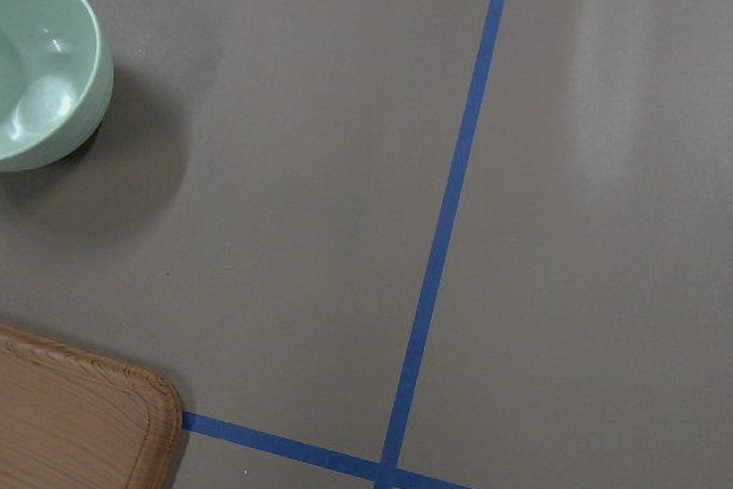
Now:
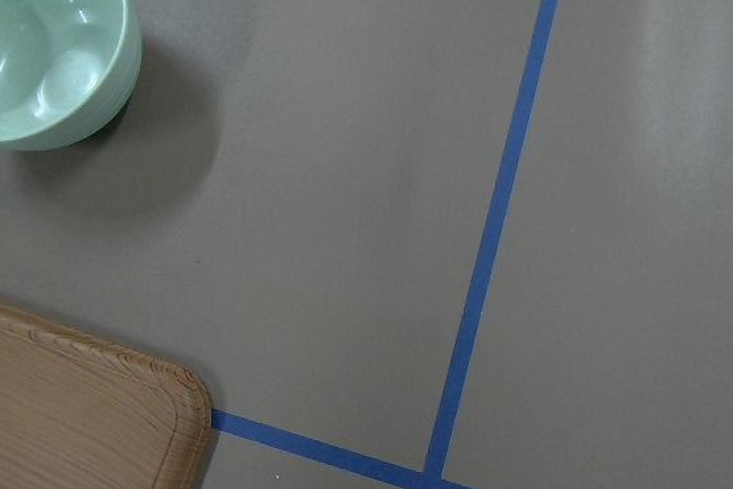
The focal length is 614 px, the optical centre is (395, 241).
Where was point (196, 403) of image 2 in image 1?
[167, 405]
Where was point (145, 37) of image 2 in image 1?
[117, 64]
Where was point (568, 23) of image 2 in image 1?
[507, 52]
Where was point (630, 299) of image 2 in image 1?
[565, 300]
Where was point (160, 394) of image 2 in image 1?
[133, 398]
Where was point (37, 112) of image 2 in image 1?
[13, 135]
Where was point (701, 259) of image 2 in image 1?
[627, 263]
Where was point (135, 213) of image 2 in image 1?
[107, 229]
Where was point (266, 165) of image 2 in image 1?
[232, 183]
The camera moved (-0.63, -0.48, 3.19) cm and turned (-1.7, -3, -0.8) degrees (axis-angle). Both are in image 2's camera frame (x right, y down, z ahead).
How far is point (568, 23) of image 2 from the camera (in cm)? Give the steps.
Match in image 1: (507, 52)
Lens distortion: small
Without the rotation = (507, 52) rotated by (1.7, 3, 0.8) degrees = (545, 31)
Parallax in x = 545 - 568 = -23 px
Pixels from centre = 545 - 395 = 150 px
Depth = (focal length * move right - pixels from centre * move ahead) / parallax = (614 * (-0.63) - 150 * 3.19) / (-23) = (-386.82 - 478.5) / (-23) = -865.32 / (-23) = 37.6 cm
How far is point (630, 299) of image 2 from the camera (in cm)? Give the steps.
Match in image 1: (565, 300)
Lens distortion: small
Without the rotation = (565, 300) rotated by (1.7, 3, 0.8) degrees = (599, 285)
Parallax in x = 599 - 630 = -31 px
Pixels from centre = 599 - 395 = 204 px
Depth = (focal length * move right - pixels from centre * move ahead) / parallax = (614 * (-0.63) - 204 * 3.19) / (-31) = (-386.82 - 650.76) / (-31) = -1037.58 / (-31) = 33.5 cm
